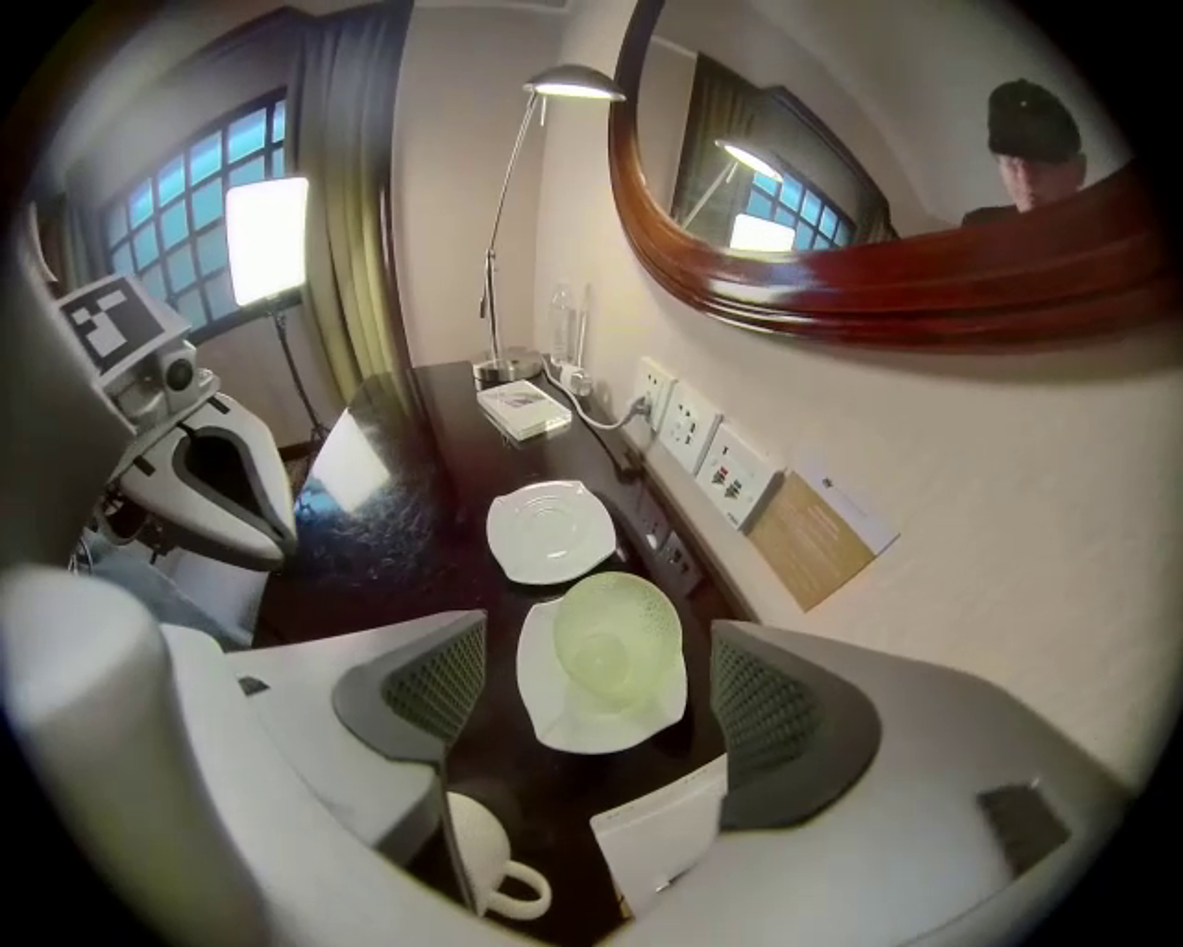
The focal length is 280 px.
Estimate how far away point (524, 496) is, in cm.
34.8
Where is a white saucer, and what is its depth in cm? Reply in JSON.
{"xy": [551, 531], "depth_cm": 31.6}
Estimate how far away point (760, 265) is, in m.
0.183
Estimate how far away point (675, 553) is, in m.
0.325
